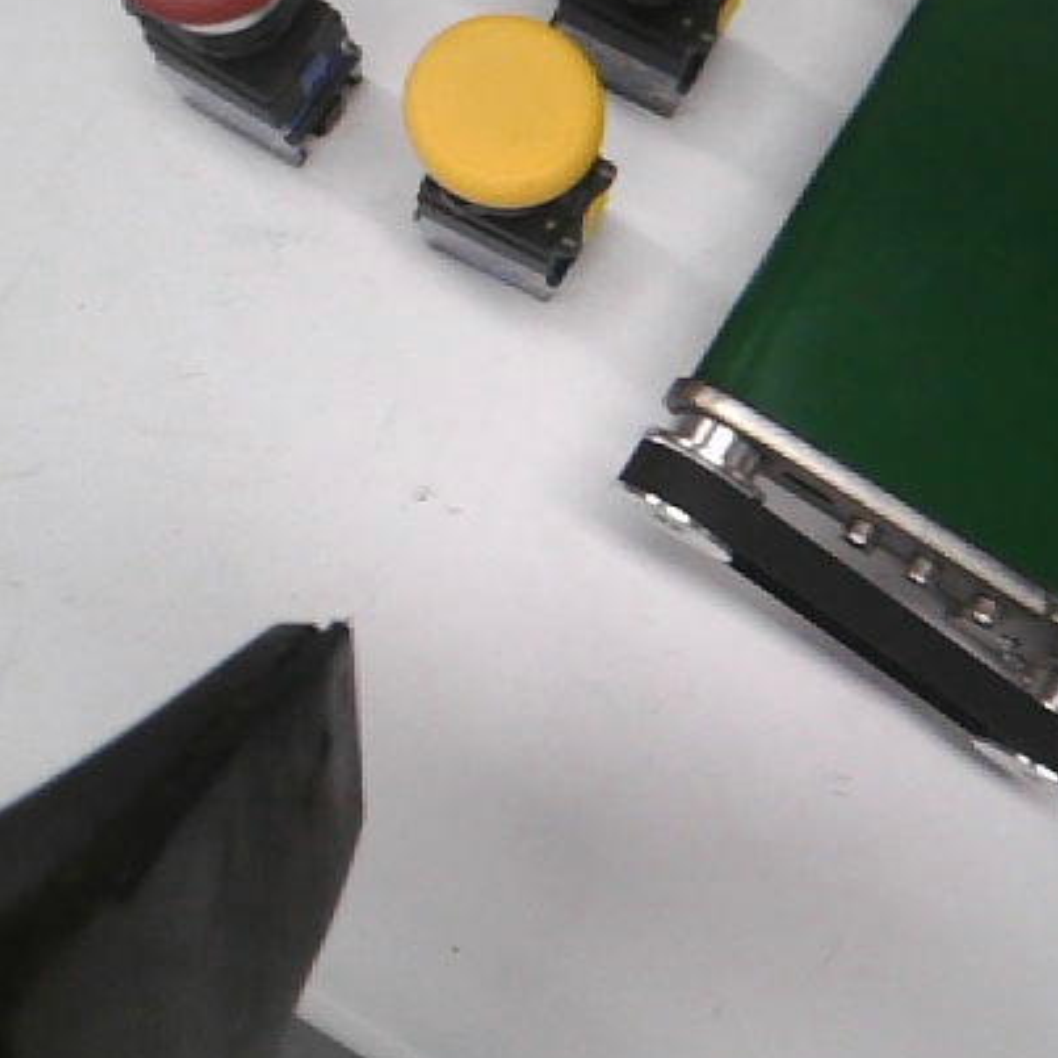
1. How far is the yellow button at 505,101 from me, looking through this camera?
Its depth is about 24.4 centimetres.
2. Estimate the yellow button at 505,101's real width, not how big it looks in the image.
Roughly 3.7 centimetres.
